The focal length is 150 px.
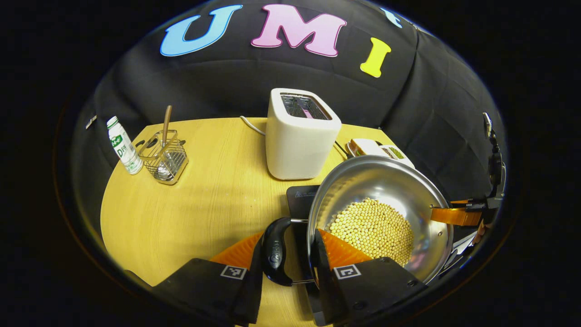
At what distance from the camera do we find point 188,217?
223 mm

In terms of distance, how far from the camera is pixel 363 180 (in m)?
0.225

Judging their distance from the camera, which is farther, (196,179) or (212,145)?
(212,145)

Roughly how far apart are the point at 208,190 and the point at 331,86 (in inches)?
25.92

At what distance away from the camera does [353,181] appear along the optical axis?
217 millimetres

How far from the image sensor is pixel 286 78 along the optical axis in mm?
495

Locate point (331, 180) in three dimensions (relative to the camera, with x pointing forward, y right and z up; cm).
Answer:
(17.4, 5.3, -1.9)

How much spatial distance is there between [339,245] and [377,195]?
7.26 inches

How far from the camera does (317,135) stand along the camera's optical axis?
22.9 centimetres

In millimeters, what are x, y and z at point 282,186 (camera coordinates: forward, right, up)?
(320, -15, -50)

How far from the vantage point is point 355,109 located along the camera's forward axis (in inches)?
26.46

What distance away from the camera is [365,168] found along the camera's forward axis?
214 millimetres

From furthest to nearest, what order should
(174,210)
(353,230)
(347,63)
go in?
(347,63)
(174,210)
(353,230)

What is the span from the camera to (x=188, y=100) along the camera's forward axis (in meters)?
0.444

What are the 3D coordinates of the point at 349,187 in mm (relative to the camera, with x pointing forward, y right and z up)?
(216, 96, -37)

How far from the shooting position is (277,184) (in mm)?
324

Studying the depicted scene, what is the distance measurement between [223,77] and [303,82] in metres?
0.334

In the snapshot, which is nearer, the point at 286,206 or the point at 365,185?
the point at 365,185

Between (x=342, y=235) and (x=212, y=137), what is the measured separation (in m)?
0.454

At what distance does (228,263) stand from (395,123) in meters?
1.070

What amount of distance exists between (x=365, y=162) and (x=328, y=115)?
12.1 cm

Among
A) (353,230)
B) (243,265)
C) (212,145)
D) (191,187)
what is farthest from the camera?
(212,145)

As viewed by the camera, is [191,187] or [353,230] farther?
[191,187]
